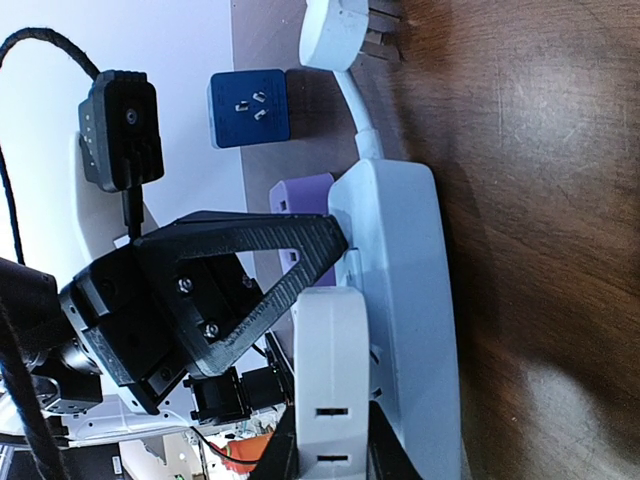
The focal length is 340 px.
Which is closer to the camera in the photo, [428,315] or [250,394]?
[428,315]

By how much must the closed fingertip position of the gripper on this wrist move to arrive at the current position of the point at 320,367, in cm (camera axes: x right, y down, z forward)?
(-0.3, -2.7, -2.3)

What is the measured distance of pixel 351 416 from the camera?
0.222ft

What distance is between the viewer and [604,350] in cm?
6.2

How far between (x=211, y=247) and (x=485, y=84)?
10.7 cm

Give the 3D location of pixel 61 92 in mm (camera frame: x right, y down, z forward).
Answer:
(-444, -245, 414)

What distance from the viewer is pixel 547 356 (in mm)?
80

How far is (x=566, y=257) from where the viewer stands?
7.2 cm

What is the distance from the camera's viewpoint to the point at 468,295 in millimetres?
111

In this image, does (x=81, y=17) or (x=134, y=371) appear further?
(x=81, y=17)

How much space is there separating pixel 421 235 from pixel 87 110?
5.64 inches

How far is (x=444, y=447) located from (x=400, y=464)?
0.049 meters

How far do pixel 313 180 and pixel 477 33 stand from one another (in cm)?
13.0

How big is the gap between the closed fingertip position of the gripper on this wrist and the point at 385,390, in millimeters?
20

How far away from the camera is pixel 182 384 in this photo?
0.404 meters

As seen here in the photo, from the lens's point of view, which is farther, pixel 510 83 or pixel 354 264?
pixel 354 264

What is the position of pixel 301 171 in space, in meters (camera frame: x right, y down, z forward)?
(-0.018, -0.050, 0.255)

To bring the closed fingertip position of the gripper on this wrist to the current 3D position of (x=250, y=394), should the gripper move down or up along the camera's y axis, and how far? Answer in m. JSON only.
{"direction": "down", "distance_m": 0.171}

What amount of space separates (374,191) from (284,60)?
0.194m

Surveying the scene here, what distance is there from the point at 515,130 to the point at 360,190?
5.4 centimetres

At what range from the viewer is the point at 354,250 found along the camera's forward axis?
0.384 feet

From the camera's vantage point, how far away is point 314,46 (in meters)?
0.102

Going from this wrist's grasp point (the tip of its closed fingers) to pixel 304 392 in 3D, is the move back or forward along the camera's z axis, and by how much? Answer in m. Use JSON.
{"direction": "back", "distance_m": 0.024}

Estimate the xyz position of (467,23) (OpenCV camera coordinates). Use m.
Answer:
(0.044, -0.066, 0.083)

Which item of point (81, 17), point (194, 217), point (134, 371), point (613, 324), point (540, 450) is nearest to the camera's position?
point (613, 324)

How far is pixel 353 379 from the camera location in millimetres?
69

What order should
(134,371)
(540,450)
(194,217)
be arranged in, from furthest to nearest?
(194,217) → (134,371) → (540,450)
